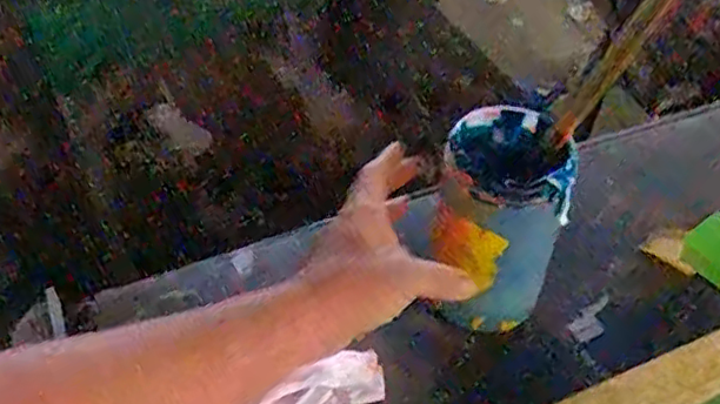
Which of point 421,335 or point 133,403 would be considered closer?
point 133,403

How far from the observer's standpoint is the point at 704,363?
529 mm

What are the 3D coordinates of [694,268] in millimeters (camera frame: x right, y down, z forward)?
(305, 61, 651)

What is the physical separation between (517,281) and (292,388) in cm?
20.8

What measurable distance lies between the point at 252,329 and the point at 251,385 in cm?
3.4

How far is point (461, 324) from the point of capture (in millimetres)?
592

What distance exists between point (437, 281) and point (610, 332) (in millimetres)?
220

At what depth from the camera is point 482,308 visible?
593 mm

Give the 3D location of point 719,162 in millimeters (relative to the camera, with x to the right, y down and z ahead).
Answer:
(390, -43, 773)

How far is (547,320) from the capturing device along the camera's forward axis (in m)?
0.604

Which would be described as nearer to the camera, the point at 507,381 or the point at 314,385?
the point at 314,385

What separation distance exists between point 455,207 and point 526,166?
0.069 meters

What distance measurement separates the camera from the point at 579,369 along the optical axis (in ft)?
1.972

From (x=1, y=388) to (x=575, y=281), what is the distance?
1.514 feet

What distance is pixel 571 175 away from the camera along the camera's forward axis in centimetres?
49.4

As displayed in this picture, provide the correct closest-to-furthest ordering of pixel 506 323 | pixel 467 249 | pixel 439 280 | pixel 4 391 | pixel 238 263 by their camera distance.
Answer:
pixel 4 391
pixel 439 280
pixel 467 249
pixel 506 323
pixel 238 263

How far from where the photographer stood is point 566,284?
24.70 inches

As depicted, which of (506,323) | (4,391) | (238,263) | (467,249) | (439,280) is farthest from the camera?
(238,263)

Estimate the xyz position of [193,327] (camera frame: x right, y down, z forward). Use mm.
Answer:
(-99, 74, 423)

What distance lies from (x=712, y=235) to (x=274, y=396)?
0.439m

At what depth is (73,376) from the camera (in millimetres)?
381

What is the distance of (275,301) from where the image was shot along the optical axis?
449mm
